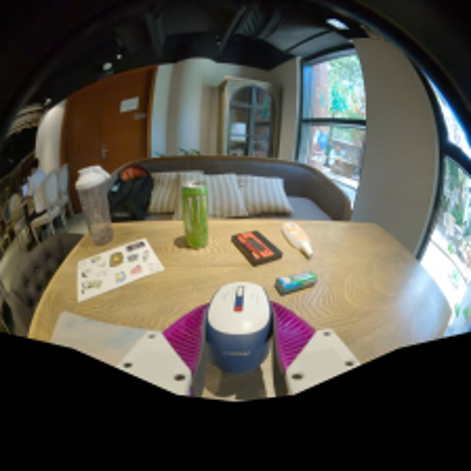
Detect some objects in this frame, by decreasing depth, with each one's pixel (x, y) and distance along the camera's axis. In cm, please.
- wooden display cabinet: [249, 110]; 216.0 cm
- brown sofa: [312, 196]; 139.2 cm
- striped pillow: [261, 194]; 121.7 cm
- striped pillow: [165, 194]; 119.9 cm
- striped pillow: [223, 196]; 117.1 cm
- black backpack: [129, 198]; 107.6 cm
- white glue bottle: [293, 232]; 49.4 cm
- black and red cassette: [255, 247]; 43.2 cm
- green drink can: [194, 194]; 37.3 cm
- sticker sheet: [118, 268]; 34.9 cm
- clear shaker bottle: [93, 181]; 33.2 cm

